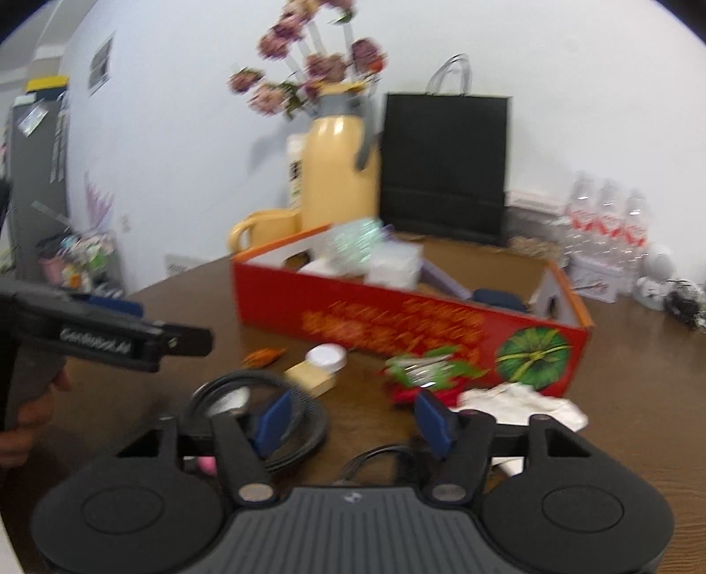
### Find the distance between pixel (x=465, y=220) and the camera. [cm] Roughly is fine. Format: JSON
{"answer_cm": 57}

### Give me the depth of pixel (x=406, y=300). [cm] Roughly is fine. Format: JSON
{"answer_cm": 25}

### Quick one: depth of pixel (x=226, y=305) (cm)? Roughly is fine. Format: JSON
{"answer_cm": 39}

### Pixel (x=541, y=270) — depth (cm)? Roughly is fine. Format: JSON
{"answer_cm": 40}

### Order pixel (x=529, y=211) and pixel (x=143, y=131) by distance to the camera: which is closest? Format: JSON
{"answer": "pixel (x=529, y=211)"}

